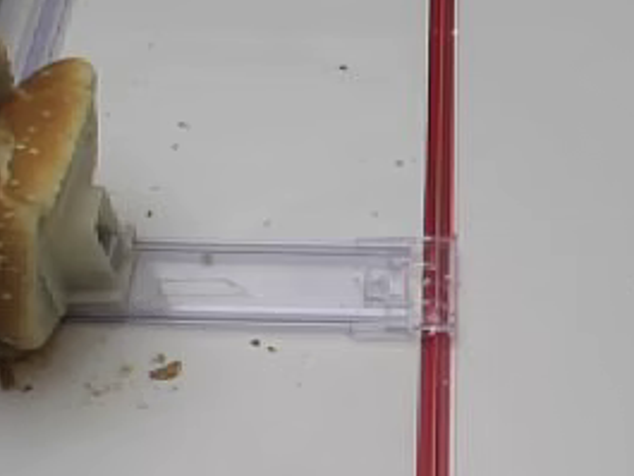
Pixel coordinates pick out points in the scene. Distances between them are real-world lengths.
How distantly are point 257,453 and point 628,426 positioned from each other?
0.392ft

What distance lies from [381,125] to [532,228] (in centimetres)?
7.6

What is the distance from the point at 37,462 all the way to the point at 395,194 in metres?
0.157

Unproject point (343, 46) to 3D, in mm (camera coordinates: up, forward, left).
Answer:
(79, 484, -11)

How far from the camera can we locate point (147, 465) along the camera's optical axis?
1.225ft

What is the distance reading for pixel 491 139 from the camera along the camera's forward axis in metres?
0.448

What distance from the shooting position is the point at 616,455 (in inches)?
14.32

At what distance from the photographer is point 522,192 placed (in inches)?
17.00

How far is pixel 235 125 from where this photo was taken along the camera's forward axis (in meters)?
0.460

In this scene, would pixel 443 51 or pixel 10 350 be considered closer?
pixel 10 350

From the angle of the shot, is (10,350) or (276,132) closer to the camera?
(10,350)

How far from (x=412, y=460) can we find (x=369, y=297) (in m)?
0.064

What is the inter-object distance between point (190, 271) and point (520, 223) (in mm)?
120

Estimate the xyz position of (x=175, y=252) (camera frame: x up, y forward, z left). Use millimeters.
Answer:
(-5, 425, 50)

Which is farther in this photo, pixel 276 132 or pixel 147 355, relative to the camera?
pixel 276 132

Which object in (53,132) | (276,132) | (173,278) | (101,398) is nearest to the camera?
(53,132)

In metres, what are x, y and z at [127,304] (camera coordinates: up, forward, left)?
(-0.023, 0.411, 0.065)

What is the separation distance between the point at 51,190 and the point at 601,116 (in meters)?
0.221

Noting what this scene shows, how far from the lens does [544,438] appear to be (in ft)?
1.211

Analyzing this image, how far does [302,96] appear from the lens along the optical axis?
468mm

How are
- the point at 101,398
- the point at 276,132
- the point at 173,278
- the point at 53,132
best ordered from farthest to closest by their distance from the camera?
the point at 276,132 → the point at 173,278 → the point at 101,398 → the point at 53,132

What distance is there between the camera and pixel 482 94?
0.464 m

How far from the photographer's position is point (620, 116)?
452 mm
